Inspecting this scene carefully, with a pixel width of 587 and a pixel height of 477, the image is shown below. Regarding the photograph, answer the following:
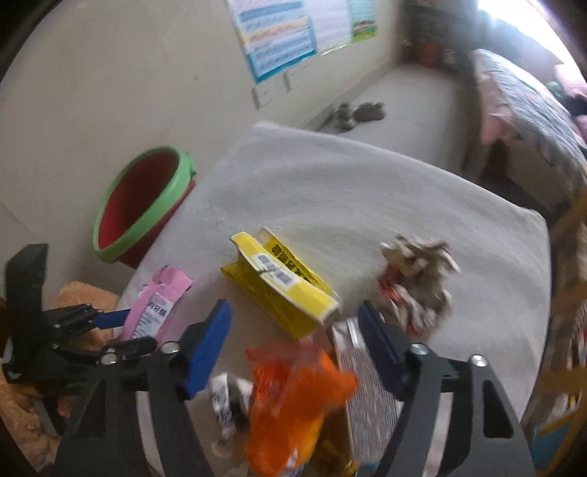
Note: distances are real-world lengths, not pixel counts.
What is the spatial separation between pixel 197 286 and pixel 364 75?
1550 millimetres

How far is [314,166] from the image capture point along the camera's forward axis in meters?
0.286

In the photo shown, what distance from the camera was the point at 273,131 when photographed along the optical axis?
34.4 cm

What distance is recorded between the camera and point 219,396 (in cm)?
14.2

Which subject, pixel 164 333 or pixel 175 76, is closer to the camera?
pixel 164 333

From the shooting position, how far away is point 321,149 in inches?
11.84

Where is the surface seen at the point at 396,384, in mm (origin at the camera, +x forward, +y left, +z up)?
(64, -37, -50)

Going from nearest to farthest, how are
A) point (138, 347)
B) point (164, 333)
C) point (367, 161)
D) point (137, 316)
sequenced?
point (138, 347) < point (137, 316) < point (164, 333) < point (367, 161)

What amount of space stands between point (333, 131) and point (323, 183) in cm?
89.3

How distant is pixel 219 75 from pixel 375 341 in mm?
729

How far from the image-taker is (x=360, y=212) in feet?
0.797

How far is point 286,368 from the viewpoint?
0.149 meters

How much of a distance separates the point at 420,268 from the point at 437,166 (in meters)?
0.906

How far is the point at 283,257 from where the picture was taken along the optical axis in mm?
220

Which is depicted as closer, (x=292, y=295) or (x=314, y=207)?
(x=292, y=295)

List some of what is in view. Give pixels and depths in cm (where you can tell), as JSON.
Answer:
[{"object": "orange wrapper", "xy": [294, 404], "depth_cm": 11.6}, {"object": "bed", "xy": [528, 110]}, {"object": "grey carton", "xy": [363, 396], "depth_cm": 12.0}, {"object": "yellow box", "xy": [283, 283], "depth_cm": 17.6}]

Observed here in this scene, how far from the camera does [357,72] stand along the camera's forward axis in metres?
1.015

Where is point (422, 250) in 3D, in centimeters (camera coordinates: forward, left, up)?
(15.6, -10.1, -0.2)
